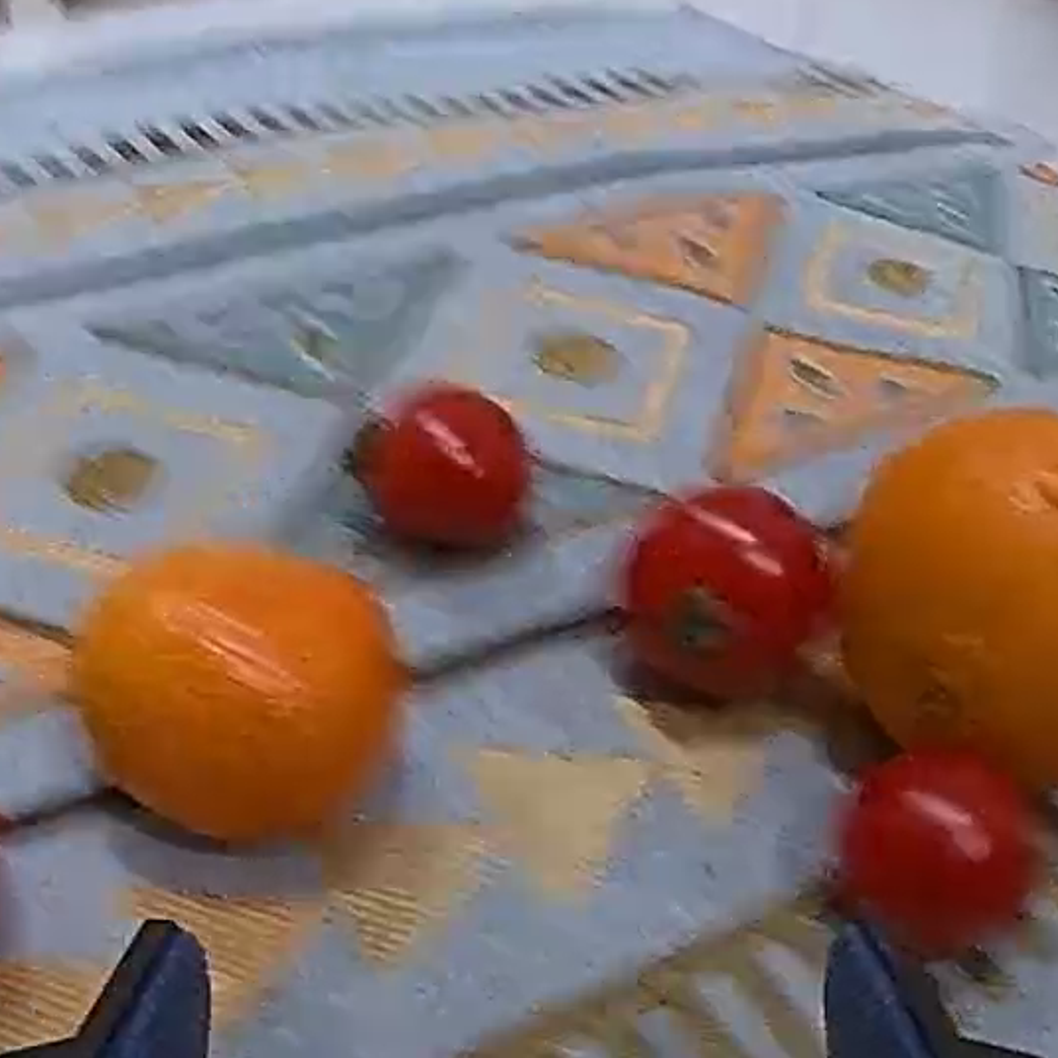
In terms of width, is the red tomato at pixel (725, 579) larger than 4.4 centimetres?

no

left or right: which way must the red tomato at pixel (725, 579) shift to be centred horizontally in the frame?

left

